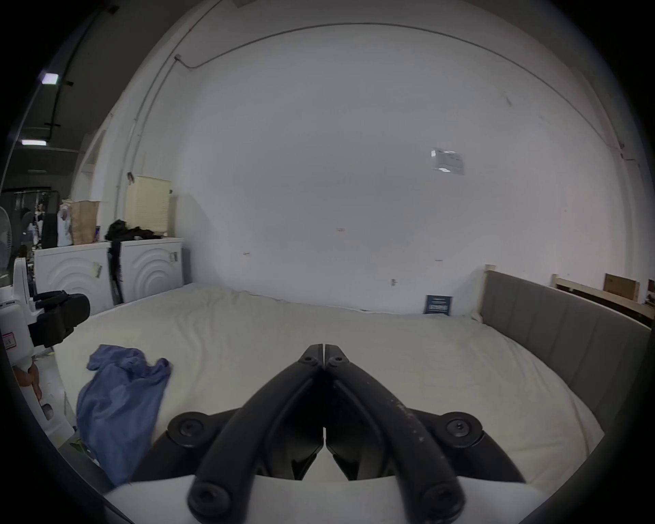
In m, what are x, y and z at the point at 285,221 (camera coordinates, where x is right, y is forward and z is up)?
(-0.270, 1.187, 0.260)

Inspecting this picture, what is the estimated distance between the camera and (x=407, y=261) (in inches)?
42.06

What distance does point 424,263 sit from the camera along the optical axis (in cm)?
104.9

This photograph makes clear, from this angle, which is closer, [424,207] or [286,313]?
[286,313]

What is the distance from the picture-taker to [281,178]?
1.163 metres

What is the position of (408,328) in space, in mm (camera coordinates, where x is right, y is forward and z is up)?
(388, 845, -314)

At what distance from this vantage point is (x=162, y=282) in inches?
42.17

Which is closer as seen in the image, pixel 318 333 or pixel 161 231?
pixel 318 333

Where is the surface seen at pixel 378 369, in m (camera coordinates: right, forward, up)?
(0.160, 0.535, -0.336)

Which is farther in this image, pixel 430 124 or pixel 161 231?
pixel 161 231

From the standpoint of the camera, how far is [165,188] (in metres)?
1.175

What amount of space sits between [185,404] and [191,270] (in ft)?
4.629

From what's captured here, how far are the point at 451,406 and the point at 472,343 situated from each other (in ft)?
1.374

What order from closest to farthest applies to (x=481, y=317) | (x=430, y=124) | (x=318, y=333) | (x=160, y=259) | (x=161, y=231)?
(x=318, y=333) < (x=481, y=317) < (x=430, y=124) < (x=160, y=259) < (x=161, y=231)

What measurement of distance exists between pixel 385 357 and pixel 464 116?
1.572m

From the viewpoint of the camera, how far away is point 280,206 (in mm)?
1184

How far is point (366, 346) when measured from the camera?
681 mm

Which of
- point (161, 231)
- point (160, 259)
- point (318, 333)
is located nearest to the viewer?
point (318, 333)

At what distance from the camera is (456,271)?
1.010 meters

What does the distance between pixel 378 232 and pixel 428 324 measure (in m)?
0.582

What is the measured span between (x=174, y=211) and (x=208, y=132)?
784 millimetres

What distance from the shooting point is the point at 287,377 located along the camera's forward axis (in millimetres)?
74

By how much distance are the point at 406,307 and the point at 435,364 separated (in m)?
0.570
